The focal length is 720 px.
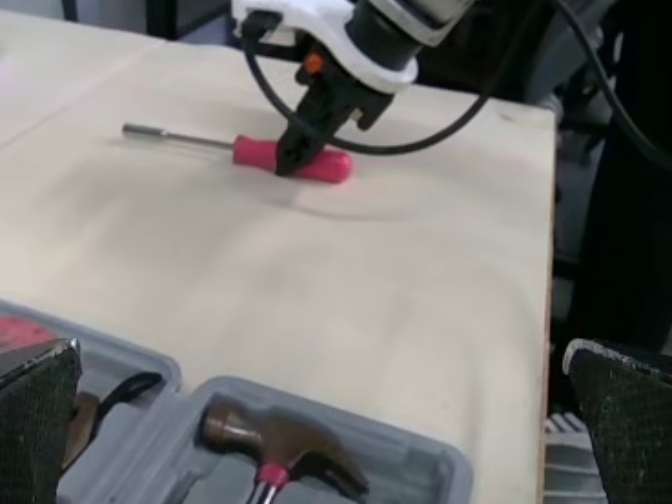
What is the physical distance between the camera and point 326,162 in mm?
515

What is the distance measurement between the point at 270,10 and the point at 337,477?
29.7 centimetres

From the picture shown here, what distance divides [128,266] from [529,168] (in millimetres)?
335

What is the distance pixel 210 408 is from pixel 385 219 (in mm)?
222

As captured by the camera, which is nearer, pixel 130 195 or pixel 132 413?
pixel 132 413

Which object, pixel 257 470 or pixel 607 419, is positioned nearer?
pixel 607 419

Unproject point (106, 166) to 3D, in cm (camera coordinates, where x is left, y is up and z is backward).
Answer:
(16.4, 6.2, -50.2)

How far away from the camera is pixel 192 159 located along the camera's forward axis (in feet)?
1.722

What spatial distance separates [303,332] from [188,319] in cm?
6.0

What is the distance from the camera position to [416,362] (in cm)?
36.8

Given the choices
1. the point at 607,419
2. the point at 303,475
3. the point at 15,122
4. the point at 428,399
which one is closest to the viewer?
the point at 607,419

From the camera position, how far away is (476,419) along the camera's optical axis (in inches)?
13.38

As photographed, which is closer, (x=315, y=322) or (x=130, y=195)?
(x=315, y=322)

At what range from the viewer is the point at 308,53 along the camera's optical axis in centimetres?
46.6

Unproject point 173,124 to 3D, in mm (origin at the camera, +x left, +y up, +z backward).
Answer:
(131, 103, -573)

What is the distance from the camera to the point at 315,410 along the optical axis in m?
0.307

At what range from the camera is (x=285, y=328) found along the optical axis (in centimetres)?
37.2

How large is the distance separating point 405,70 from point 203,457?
289 mm

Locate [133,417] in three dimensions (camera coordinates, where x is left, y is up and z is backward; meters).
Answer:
(0.084, -0.068, -0.287)

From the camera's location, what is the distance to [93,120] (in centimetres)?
56.5

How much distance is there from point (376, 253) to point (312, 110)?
10.8 cm

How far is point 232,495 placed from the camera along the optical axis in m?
0.264

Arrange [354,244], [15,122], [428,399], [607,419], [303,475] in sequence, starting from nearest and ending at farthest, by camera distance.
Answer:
[607,419], [303,475], [428,399], [354,244], [15,122]
